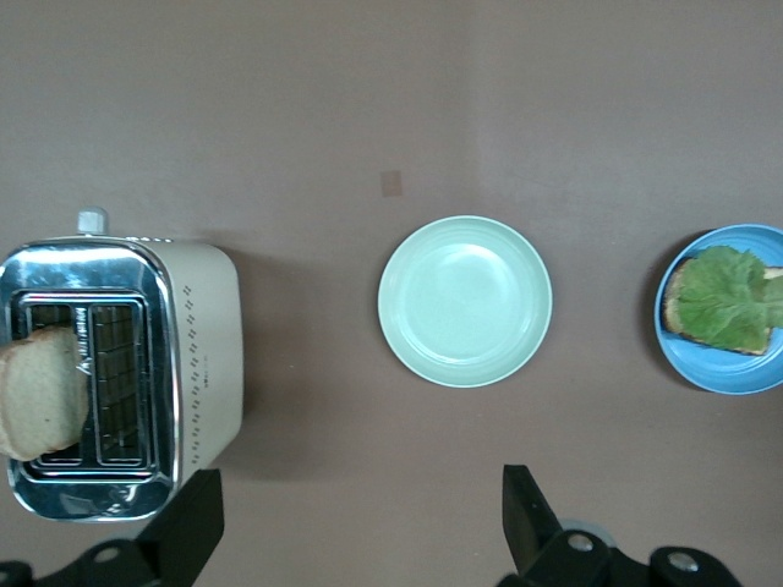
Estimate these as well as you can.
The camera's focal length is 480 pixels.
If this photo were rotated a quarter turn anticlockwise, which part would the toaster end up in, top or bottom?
bottom
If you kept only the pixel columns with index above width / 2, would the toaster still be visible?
no
